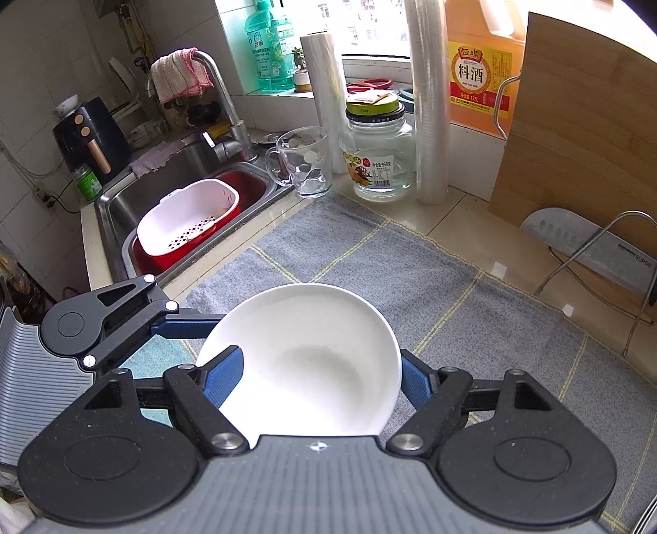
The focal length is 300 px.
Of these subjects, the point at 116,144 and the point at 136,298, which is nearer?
the point at 136,298

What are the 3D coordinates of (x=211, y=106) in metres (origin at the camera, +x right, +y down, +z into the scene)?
(-0.321, -0.530, 0.783)

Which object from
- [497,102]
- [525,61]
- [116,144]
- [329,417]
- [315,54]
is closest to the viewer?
[329,417]

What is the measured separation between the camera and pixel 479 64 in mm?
269

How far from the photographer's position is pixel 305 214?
449 millimetres

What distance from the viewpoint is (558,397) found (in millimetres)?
210

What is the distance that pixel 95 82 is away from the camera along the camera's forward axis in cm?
95.5

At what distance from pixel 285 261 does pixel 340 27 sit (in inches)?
21.83

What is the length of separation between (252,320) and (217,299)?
0.232 metres

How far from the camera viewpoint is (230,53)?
58.9 centimetres

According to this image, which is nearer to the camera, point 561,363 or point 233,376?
point 233,376

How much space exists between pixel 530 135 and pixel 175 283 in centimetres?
48.7

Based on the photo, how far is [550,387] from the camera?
0.219 meters

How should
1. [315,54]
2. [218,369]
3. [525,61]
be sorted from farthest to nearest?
1. [315,54]
2. [525,61]
3. [218,369]

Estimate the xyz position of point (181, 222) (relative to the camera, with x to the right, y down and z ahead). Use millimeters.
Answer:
(-289, -123, 601)

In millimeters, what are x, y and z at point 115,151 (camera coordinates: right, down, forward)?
(-687, -440, 813)

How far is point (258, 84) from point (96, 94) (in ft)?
3.492

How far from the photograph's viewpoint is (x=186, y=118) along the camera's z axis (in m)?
0.893

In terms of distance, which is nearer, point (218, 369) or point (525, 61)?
point (218, 369)

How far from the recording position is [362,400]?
133 millimetres

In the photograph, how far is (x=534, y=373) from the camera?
23.1 cm

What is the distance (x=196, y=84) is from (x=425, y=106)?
452 mm

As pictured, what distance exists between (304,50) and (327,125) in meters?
0.129
